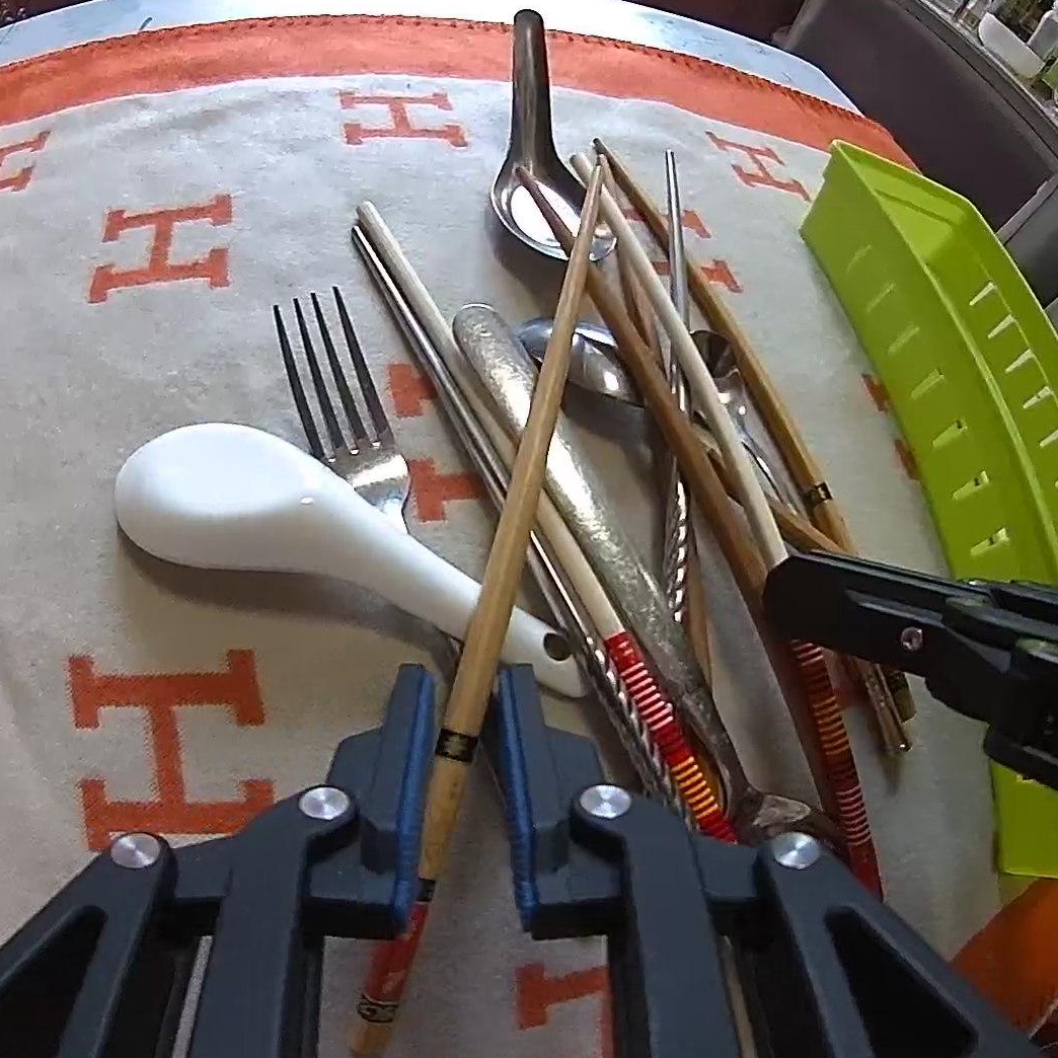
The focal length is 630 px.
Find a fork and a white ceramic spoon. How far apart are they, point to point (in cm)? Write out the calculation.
Fork: pixel (368, 458), depth: about 15.0 cm
White ceramic spoon: pixel (210, 495), depth: about 12.1 cm
Gap in the image plane: about 3.0 cm
Depth gap = 15.0 - 12.1 = 2.9 cm
Total distance = sqrt(gap in the image plane^2 + depth gap^2) = sqrt(3.0^2 + 2.9^2) = 4.2 cm
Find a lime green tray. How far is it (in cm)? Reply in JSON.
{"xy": [992, 407], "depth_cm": 14.6}
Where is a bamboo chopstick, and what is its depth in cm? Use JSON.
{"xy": [485, 632], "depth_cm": 12.4}
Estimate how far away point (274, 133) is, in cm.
19.7
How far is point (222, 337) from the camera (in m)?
0.158
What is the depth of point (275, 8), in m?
0.252
